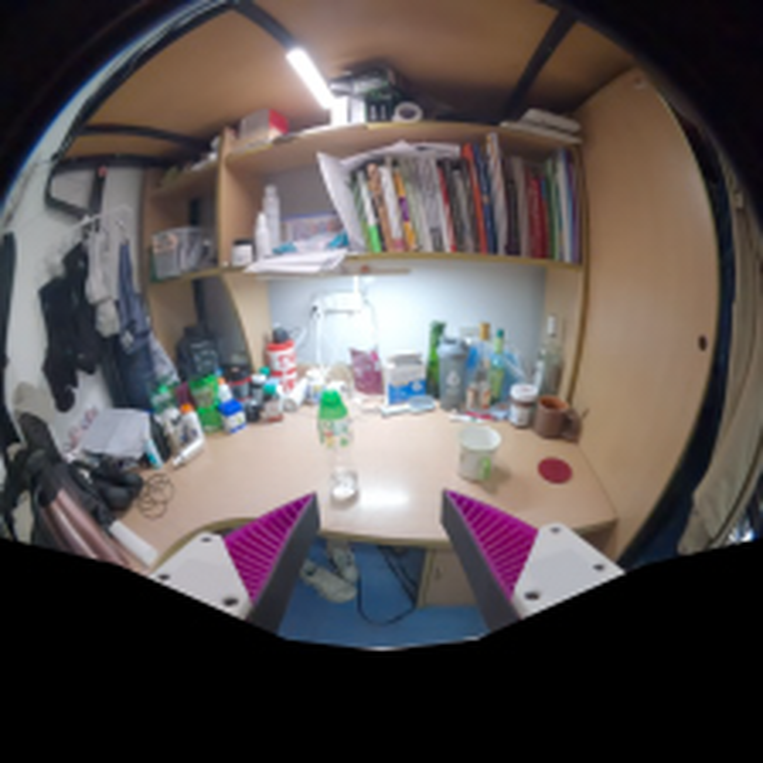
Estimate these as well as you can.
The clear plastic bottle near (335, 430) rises 8 inches from the work surface.
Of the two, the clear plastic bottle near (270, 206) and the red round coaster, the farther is the clear plastic bottle.
